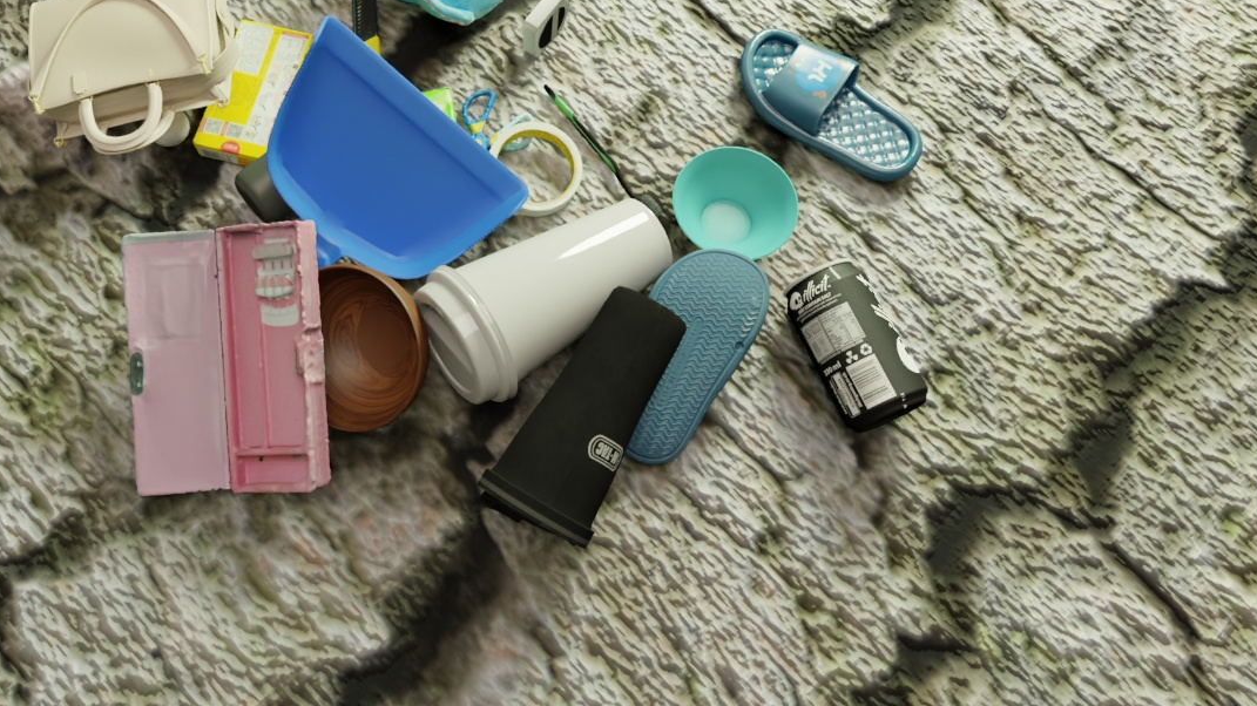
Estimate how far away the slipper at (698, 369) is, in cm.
98.7
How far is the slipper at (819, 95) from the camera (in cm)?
109.8
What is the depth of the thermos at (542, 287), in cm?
97.4
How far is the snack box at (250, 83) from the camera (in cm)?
107.9
